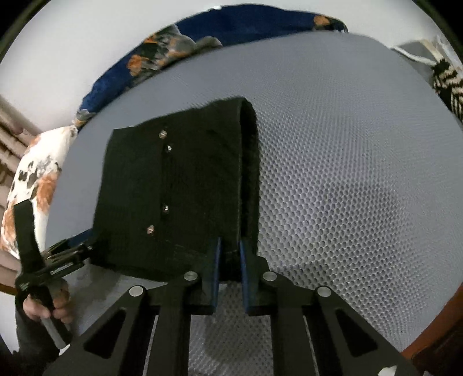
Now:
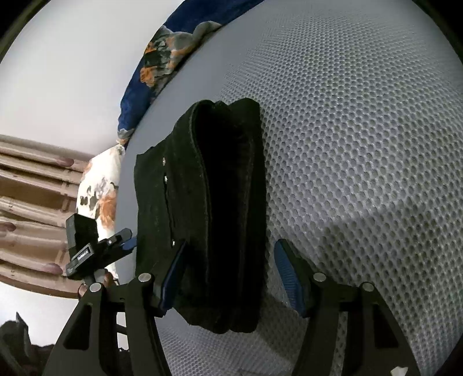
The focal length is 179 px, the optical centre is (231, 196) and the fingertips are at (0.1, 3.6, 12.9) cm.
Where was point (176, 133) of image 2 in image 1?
[214, 110]
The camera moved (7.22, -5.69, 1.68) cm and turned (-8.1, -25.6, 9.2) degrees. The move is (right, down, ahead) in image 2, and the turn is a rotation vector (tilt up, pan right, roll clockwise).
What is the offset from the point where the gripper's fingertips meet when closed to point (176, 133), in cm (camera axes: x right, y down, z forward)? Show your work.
Same point in image 1: (214, 110)
Lens distortion: small
Corrected for the turn = (214, 110) rotated by (8.1, 25.6, -9.2) degrees = (280, 69)
Shift in x = 280 - 176 = 104 px
Pixels from centre = 280 - 231 = 49 px
Depth = (focal length * move right - pixels from centre * move ahead) / shift = (179 * 7.22 - 49 * 1.68) / 104 = (1292.38 - 82.32) / 104 = 1210.06 / 104 = 11.6 cm
Right of the camera: about -3.9 cm
Down from the camera: about -4.4 cm
From the fingertips = (right, down, depth) - fingertips = (-3.9, -4.4, 11.6) - (0.1, 3.6, 12.9) = (-4.0, -8.0, -1.3) cm
Is that point where the fingertips would close? no
